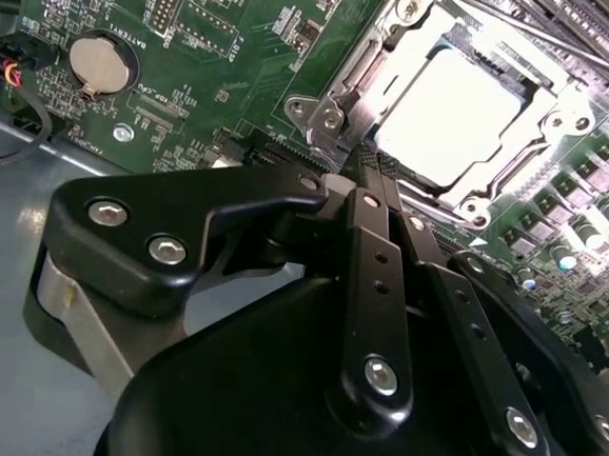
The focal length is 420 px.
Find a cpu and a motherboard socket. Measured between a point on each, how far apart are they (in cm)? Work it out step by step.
Cpu: at (452, 108), depth ≈ 14.9 cm
Motherboard socket: at (334, 108), depth ≈ 15.2 cm
Difference in the image plane ≈ 4.2 cm
Depth difference = 15.2 - 14.9 = 0.3 cm
Straight-line distance = √(difference in the image plane² + depth difference²) = √(4.2² + 0.3²) = 4.2 cm
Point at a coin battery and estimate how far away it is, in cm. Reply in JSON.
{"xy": [93, 64], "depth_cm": 14.3}
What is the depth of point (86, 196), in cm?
7.3
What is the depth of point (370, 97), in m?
0.15
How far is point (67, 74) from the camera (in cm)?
15.2
